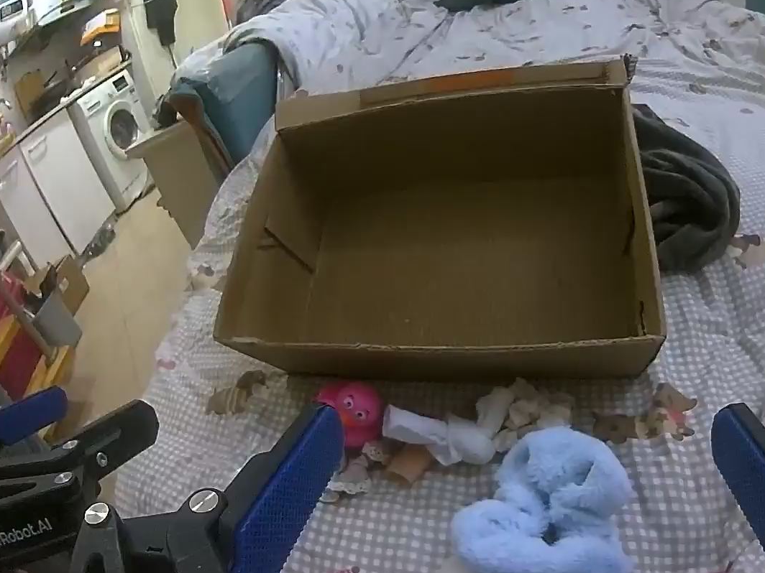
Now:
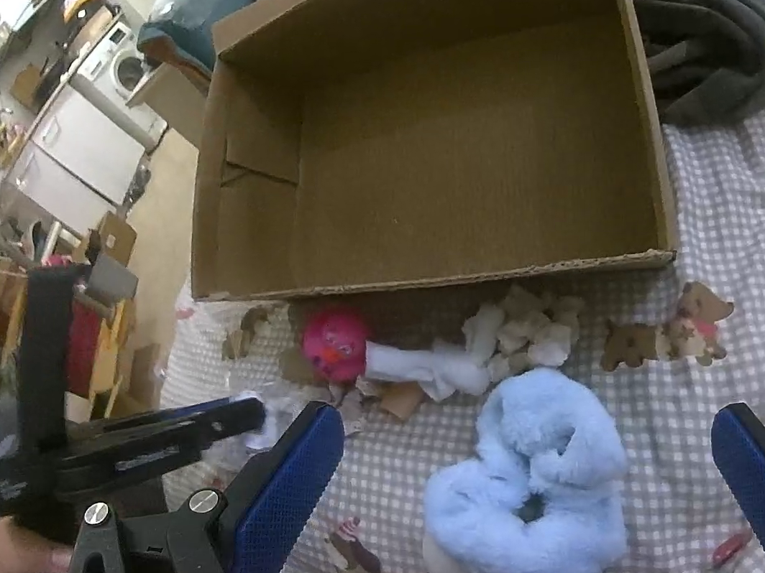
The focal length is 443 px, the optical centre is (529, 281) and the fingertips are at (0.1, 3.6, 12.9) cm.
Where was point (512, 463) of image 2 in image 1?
[534, 498]
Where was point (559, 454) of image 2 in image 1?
[578, 485]
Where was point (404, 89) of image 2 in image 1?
[426, 211]
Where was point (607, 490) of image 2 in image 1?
[610, 527]
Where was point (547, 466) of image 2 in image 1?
[569, 493]
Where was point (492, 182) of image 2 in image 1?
[499, 297]
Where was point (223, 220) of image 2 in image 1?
[253, 278]
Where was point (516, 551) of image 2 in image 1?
[550, 557]
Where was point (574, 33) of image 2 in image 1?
[574, 187]
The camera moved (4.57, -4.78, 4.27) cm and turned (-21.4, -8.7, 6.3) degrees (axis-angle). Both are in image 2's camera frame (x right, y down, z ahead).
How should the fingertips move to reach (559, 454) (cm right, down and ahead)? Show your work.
Same point in image 1: (578, 485)
Lens distortion: noticeable, but triangulation still works here
Without the rotation = (578, 485) rotated by (21.4, 8.7, -6.3) degrees = (653, 300)
Parallax in y = 300 - 454 = -154 px
Pixels from centre = 300 - 281 = 19 px
Depth = (focal length * move down - pixels from centre * move ahead) / parallax = (443 * (-4.78) - 19 * 4.27) / (-154) = (-2117.54 - 81.13) / (-154) = -2198.67 / (-154) = 14.3 cm
Right of the camera ≈ 1.0 cm
Down from the camera ≈ 5.9 cm
From the fingertips = (right, down, depth) - fingertips = (1.0, 5.9, 14.3) - (0.1, 3.6, 12.9) = (0.9, 2.3, 1.4) cm
If I closed now, would that point be between the fingertips? no
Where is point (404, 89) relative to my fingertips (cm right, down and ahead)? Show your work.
Same point in image 1: (426, 211)
Lens distortion: too large to triangulate
Estimated depth ≈ 29.9 cm
Right of the camera ≈ -9.4 cm
Down from the camera ≈ -14.4 cm
From the fingertips = (right, down, depth) - fingertips = (-9.4, -14.4, 29.9) - (0.1, 3.6, 12.9) = (-9.5, -18.0, 17.0) cm
If I closed now, would that point be between the fingertips? no
